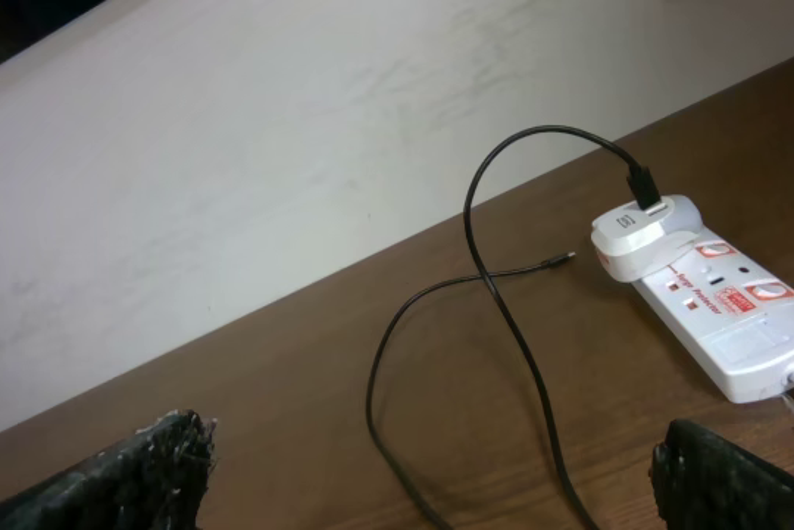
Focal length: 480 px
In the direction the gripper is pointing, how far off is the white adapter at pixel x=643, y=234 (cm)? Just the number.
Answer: 22.9
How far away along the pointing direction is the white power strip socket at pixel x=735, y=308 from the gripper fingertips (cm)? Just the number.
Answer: 16.8
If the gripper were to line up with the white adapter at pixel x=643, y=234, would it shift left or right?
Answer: right
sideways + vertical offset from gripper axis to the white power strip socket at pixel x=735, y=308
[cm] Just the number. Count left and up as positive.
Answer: -17.2, -6.6
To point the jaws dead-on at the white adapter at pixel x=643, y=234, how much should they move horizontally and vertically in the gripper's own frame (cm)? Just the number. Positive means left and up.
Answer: -13.7, -4.4
